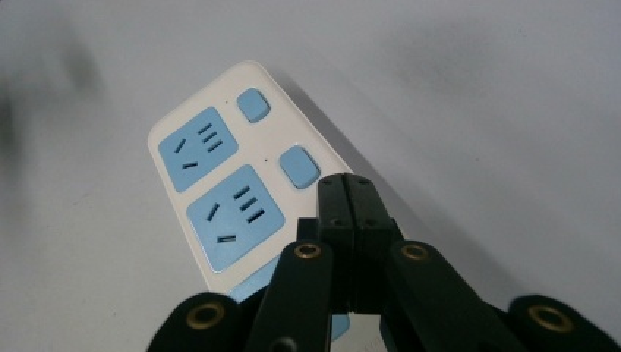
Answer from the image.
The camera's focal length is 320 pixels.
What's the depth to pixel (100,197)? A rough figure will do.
20 centimetres.

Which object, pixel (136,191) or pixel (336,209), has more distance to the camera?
Pixel (136,191).

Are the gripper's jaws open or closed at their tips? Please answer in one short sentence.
The gripper's jaws are closed at their tips.

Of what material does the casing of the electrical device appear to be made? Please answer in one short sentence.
The casing appears to be made of plastic.

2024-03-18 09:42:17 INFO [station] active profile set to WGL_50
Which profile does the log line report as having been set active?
WGL_50

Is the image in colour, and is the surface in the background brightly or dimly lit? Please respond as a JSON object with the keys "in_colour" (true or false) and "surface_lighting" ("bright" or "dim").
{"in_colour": true, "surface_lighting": "dim"}

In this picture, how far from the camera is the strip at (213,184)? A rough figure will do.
14 centimetres.

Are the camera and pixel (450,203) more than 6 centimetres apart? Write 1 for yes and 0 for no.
1

